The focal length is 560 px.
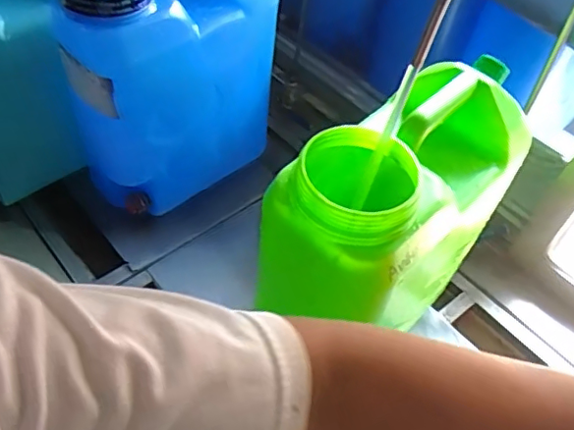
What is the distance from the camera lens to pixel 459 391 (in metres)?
0.299

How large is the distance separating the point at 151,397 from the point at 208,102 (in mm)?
687

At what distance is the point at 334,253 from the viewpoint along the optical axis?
0.510 m

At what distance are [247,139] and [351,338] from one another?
0.682 meters

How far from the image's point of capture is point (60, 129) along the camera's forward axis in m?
0.869

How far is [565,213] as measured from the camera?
84.5cm

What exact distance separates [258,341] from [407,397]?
3.35 inches

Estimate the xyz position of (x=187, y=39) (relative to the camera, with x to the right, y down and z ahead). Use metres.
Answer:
(-0.136, -0.239, 0.749)

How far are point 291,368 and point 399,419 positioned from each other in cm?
6.7

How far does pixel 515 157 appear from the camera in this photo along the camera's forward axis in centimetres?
65.6

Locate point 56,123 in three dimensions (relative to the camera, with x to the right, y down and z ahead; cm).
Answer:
(-36.3, -14.5, 85.8)

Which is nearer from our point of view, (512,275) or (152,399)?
(152,399)

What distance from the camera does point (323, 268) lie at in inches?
20.63

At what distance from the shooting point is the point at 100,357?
217 millimetres

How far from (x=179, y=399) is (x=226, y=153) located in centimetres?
73.4

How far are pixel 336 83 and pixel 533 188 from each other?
44.6cm

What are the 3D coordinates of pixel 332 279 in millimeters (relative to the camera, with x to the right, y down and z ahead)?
(42, 60, 526)

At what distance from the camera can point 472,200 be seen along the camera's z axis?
1.988 ft

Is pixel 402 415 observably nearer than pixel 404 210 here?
Yes

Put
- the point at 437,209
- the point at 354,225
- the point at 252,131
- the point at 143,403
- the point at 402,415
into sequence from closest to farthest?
the point at 143,403 < the point at 402,415 < the point at 354,225 < the point at 437,209 < the point at 252,131

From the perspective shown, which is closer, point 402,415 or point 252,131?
point 402,415

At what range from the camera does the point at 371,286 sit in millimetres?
523

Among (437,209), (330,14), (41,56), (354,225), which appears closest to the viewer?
(354,225)
